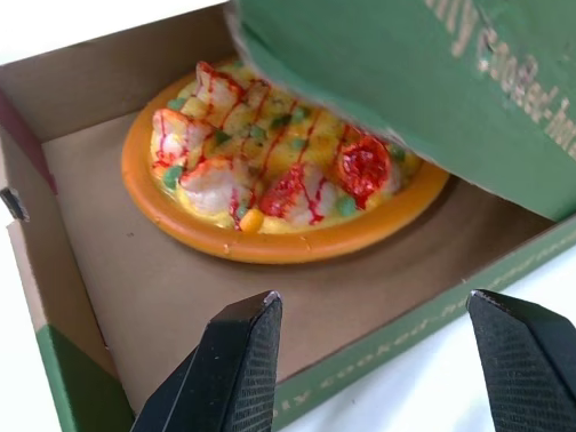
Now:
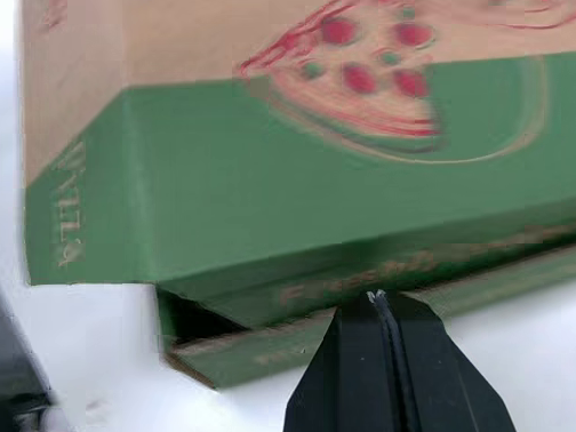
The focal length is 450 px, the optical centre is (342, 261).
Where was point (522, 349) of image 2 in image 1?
[444, 382]
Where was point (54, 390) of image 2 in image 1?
out of view
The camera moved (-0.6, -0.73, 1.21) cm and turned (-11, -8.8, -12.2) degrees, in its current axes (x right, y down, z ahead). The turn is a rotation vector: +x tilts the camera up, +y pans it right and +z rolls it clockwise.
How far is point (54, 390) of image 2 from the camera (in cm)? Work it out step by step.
In image 1: out of view, so can't triangulate
Depth ~ 16.1 cm
